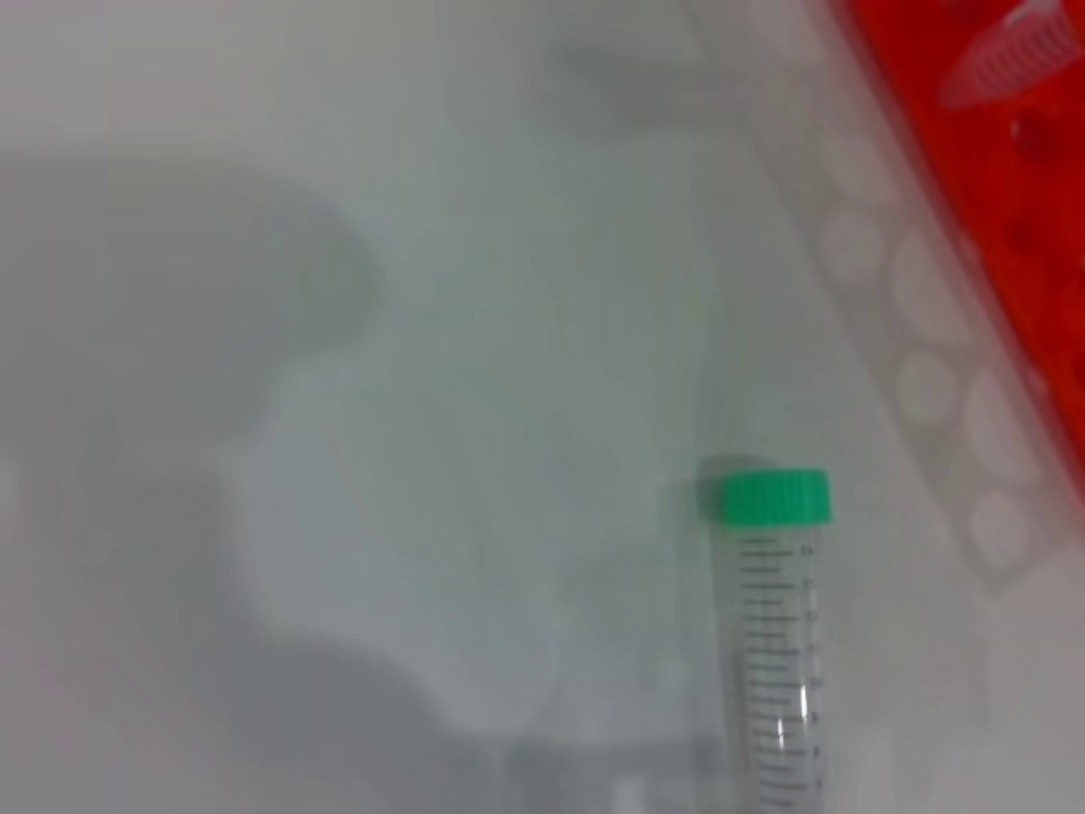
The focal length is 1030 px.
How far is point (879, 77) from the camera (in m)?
0.225
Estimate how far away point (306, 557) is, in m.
0.173
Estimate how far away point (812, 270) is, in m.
0.214
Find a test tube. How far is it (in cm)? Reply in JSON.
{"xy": [773, 516], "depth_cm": 18.9}
